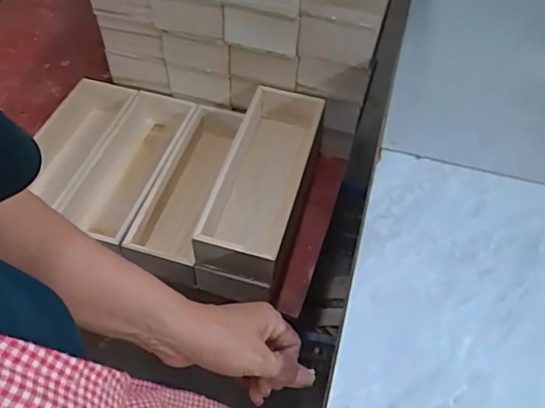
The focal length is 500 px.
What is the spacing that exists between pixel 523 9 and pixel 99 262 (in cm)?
61.2

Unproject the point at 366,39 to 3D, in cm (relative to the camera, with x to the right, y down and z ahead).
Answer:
(12.0, -21.1, 64.0)

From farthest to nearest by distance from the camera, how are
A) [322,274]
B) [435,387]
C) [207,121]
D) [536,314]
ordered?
[322,274], [207,121], [536,314], [435,387]

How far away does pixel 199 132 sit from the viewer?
2.723 ft

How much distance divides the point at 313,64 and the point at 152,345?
44.9cm

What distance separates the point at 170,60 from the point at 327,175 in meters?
0.317

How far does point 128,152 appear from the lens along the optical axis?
856 millimetres

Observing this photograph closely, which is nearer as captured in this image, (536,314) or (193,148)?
(536,314)

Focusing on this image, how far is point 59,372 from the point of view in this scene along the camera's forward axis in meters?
0.181

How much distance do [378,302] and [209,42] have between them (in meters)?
0.472

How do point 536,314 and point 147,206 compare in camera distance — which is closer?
point 536,314

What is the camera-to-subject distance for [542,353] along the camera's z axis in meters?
0.397

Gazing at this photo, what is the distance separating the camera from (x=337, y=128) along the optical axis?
0.786 meters

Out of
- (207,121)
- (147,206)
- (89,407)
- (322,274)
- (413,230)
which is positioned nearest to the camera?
(89,407)

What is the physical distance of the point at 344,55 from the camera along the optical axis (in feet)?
2.169

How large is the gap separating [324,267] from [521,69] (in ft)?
2.095

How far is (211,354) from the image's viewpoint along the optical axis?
1.286 feet

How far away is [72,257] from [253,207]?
36.0 centimetres

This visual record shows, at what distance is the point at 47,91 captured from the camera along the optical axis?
93.0cm

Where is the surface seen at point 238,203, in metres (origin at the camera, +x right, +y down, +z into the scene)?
(-0.049, -0.001, 0.721)

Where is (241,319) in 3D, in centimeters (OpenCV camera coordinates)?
(-2.6, 9.7, 42.2)

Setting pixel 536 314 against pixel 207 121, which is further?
pixel 207 121

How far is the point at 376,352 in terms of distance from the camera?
0.387 metres
